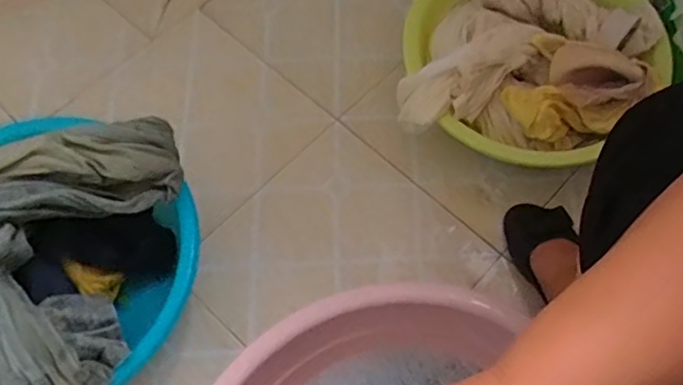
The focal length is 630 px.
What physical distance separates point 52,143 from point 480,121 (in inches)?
19.31

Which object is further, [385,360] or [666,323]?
[385,360]

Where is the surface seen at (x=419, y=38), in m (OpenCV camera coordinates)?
(0.109, -0.211, 0.857)

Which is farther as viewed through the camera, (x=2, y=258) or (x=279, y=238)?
(x=279, y=238)

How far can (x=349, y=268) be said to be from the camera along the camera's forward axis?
840 mm

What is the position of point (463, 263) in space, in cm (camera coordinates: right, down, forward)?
(16.3, 9.3, 82.0)

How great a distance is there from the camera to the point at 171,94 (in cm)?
94.5

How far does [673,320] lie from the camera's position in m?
0.240

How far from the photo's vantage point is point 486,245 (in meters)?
0.822

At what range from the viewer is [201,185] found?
88.4 cm

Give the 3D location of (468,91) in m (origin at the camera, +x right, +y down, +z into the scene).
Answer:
(0.160, -0.127, 0.775)

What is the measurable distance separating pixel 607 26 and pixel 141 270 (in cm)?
71.7

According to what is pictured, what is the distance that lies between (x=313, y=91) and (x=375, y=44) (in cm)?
12.6

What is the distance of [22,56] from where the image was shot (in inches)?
39.23

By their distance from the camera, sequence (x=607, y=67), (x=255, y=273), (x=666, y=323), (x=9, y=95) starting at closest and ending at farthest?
(x=666, y=323) < (x=607, y=67) < (x=255, y=273) < (x=9, y=95)

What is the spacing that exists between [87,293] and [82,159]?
16.9 centimetres

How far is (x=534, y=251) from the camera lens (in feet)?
2.491

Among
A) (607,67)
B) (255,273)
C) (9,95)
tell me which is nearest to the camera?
(607,67)

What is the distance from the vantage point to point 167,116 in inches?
36.53

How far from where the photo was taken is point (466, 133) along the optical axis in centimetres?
77.9

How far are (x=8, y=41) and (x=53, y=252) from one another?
0.414 meters

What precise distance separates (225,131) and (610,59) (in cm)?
52.9

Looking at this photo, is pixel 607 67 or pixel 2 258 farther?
pixel 607 67
